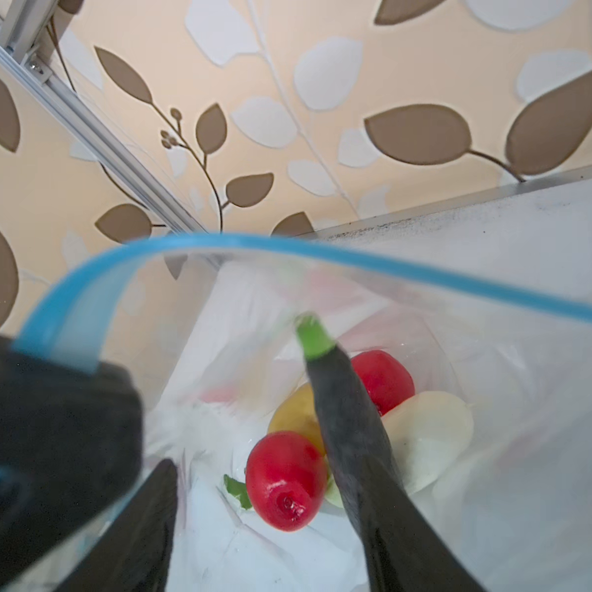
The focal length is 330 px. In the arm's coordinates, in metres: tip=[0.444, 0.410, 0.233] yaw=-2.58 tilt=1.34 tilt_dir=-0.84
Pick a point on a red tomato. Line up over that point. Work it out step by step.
Red tomato: pixel (287, 471)
Going straight down, the gripper lands at: (458, 581)
Gap right in the image ~ -0.075 m
Gap up in the image ~ 0.054 m
Image right, in the arm's axes = (cos(yaw), sin(yaw)) = (cos(-2.58), sin(-2.58)) = (-0.846, -0.533)
Image up, in the arm's axes = (-sin(yaw), cos(yaw)) = (0.533, -0.846)
Move = gap right * image right + gap up * image up = -0.075 * (-0.846, -0.533) + 0.054 * (0.533, -0.846) = (0.092, -0.006) m
New position = tip + move = (0.444, 0.410) + (0.092, -0.006) = (0.536, 0.404) m
Length of the move = sqrt(0.092**2 + (-0.006)**2) = 0.092 m
Already lined up (within 0.02 m)? 0.092 >= 0.02, so no
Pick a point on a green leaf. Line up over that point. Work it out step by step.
Green leaf: pixel (234, 488)
Going straight down, the gripper lands at: (458, 581)
Gap right in the image ~ -0.194 m
Gap up in the image ~ 0.088 m
Image right, in the arm's axes = (cos(yaw), sin(yaw)) = (cos(-2.58), sin(-2.58)) = (-0.846, -0.533)
Image up, in the arm's axes = (-sin(yaw), cos(yaw)) = (0.533, -0.846)
Move = gap right * image right + gap up * image up = -0.194 * (-0.846, -0.533) + 0.088 * (0.533, -0.846) = (0.211, 0.029) m
New position = tip + move = (0.444, 0.410) + (0.211, 0.029) = (0.655, 0.439) m
Length of the move = sqrt(0.211**2 + 0.029**2) = 0.213 m
Already lined up (within 0.02 m)? 0.213 >= 0.02, so no
